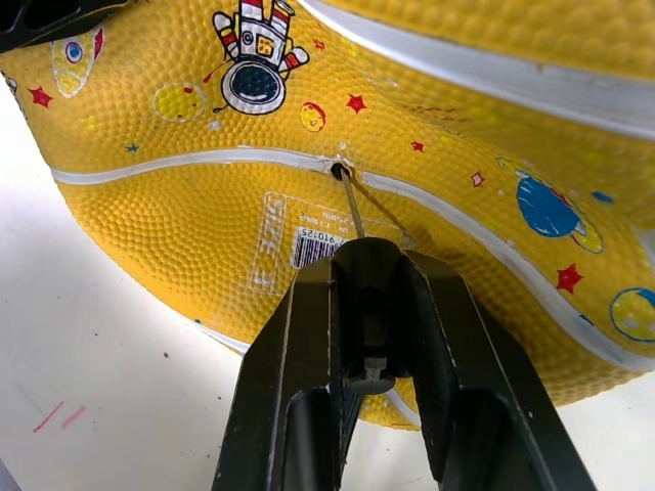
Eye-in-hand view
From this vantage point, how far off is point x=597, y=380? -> 3.1 in
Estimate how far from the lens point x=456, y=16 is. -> 2.0 in
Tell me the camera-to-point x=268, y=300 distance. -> 4.7 in
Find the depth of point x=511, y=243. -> 3.4 in
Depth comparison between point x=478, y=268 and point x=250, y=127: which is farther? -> Point x=250, y=127
